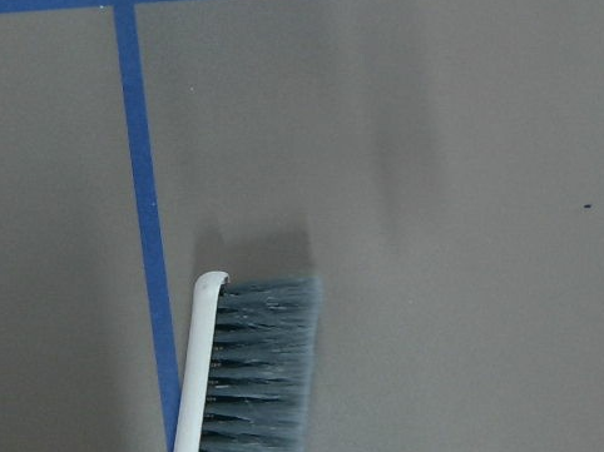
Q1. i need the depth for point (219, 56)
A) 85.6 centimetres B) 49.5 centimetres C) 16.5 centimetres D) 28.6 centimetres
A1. D

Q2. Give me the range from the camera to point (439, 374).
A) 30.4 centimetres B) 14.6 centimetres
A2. A

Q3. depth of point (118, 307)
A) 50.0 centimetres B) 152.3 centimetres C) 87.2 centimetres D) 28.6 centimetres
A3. D

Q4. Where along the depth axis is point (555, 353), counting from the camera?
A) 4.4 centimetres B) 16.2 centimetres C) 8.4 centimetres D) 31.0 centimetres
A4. D

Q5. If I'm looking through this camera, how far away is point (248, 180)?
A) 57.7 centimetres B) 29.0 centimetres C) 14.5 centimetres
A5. B

